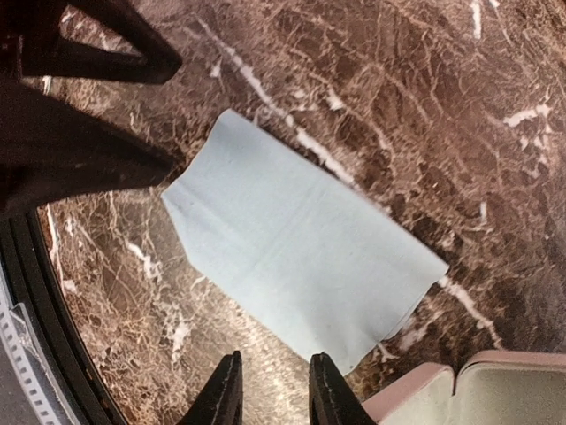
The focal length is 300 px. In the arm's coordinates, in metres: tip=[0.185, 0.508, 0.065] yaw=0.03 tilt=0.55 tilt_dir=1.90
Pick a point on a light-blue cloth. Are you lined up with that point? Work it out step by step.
Light-blue cloth: pixel (302, 250)
Where the gripper would land: (295, 325)
Offset right in the image ≈ 0.003 m
Offset up in the image ≈ 0.038 m
Image right, in the arm's axes = (cos(yaw), sin(yaw)) = (cos(0.03), sin(0.03)) = (1.000, 0.030)
Image up, in the arm's axes = (-sin(yaw), cos(yaw)) = (-0.030, 1.000)
Move = offset right × image right + offset up × image up = 0.003 × (1.000, 0.030) + 0.038 × (-0.030, 1.000) = (0.002, 0.038) m
Goal = tip + move = (0.185, 0.508) + (0.002, 0.038) = (0.187, 0.546) m
Distance to move = √(0.002² + 0.038²) = 0.038 m
Lined up (within 0.02 m)? 0.038 ≥ 0.02, so no
